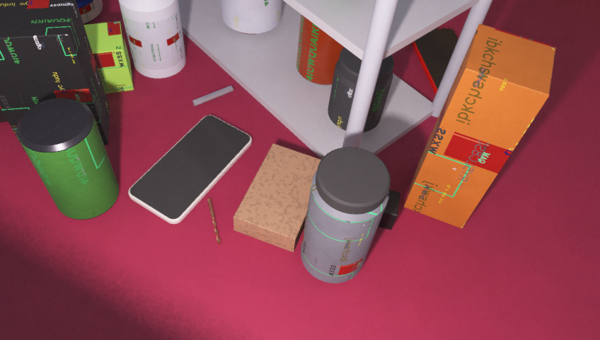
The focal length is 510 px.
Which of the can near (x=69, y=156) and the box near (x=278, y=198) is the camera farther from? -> The box
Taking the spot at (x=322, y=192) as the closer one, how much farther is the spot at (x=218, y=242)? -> 12.1cm
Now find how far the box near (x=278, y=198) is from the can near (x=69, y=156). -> 20.7cm
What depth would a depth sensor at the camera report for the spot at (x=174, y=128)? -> 62.3cm
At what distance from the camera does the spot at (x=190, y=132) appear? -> 61.1cm
